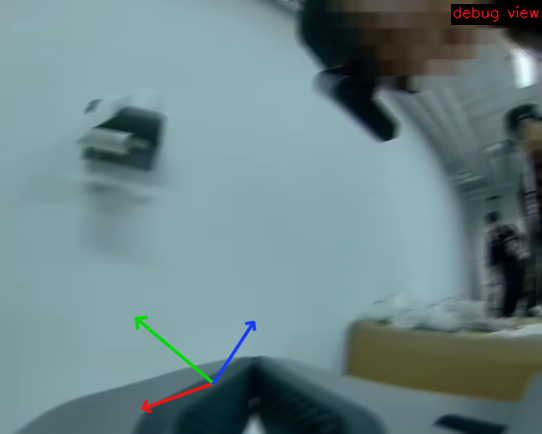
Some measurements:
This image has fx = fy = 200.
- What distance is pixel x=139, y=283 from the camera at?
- 39.3 cm
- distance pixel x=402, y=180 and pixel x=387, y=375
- 109.7 cm
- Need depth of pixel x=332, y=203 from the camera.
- 77.7 cm
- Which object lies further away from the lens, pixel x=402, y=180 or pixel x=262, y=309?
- Pixel x=402, y=180
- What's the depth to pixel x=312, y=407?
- 5.5 cm
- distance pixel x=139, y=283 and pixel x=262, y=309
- 32.4 cm
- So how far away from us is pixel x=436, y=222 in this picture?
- 141.6 cm
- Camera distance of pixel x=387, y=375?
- 49.1 cm
